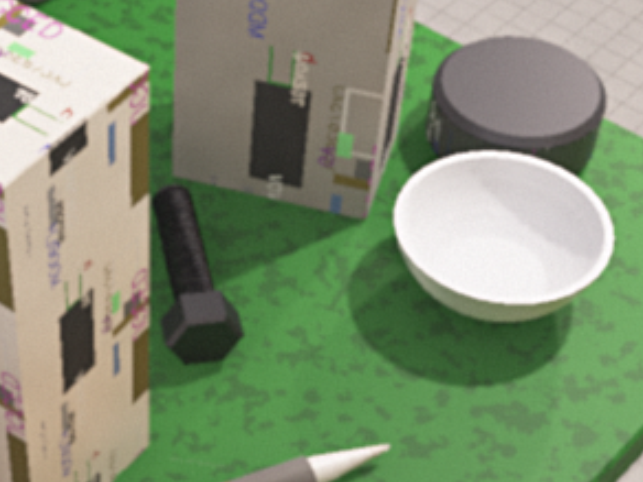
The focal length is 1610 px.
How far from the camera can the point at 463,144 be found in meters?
0.81

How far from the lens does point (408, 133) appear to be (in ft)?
2.79

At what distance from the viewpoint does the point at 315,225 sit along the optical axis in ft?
2.61

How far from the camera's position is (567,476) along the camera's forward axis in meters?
0.70

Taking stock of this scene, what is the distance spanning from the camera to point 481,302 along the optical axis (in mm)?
722

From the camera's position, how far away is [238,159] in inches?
31.27
